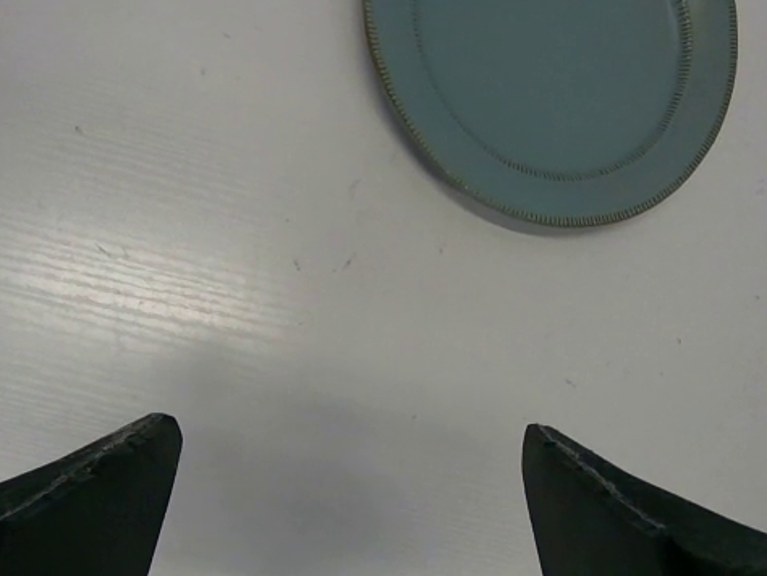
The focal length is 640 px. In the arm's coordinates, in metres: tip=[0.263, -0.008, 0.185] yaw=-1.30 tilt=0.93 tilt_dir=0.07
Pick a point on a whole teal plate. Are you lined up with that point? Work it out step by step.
Whole teal plate: pixel (549, 84)
Going straight down, the gripper lands at: (267, 403)
Offset right in the image ≈ 0.144 m
Offset up in the image ≈ 0.171 m
Image right, in the arm's axes = (cos(yaw), sin(yaw)) = (cos(-1.30), sin(-1.30)) = (0.267, -0.964)
Image up, in the arm's axes = (-sin(yaw), cos(yaw)) = (0.964, 0.267)
Move = offset right × image right + offset up × image up = 0.144 × (0.267, -0.964) + 0.171 × (0.964, 0.267) = (0.203, -0.093) m
New position = tip + move = (0.263, -0.008) + (0.203, -0.093) = (0.466, -0.101) m
Distance to move = √(0.203² + (-0.093)²) = 0.223 m
Lined up (within 0.02 m)? 0.223 ≥ 0.02, so no
